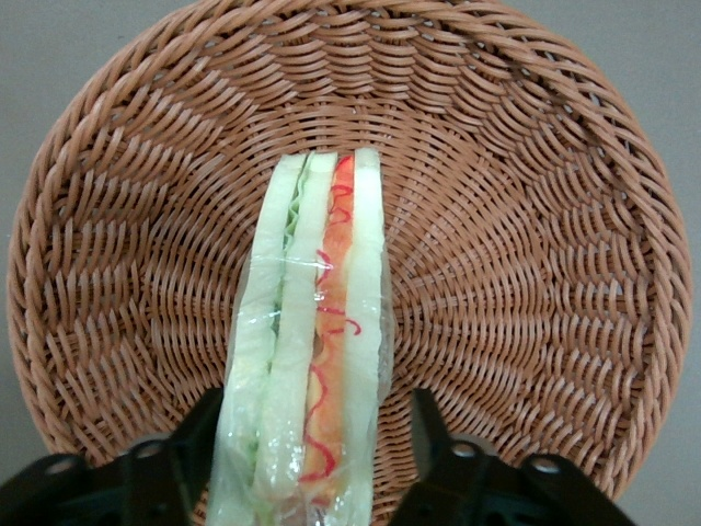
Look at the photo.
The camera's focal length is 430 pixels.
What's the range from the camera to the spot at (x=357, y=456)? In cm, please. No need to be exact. 13 centimetres
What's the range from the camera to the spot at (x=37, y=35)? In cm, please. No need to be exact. 21 centimetres
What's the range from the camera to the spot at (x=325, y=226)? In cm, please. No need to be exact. 16 centimetres
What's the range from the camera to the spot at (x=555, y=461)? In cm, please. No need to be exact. 10 centimetres
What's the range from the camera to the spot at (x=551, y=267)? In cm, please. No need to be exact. 22 centimetres
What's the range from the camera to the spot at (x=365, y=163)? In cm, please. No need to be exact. 18 centimetres
